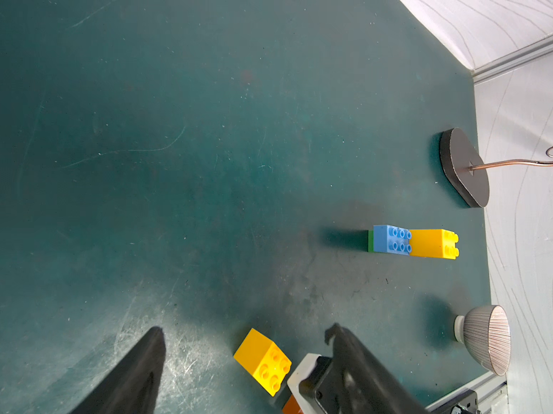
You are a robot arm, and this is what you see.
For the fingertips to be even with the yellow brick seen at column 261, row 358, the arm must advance 3 in.
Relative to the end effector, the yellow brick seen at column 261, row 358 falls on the right.
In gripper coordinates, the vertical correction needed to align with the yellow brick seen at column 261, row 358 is 5 in down.
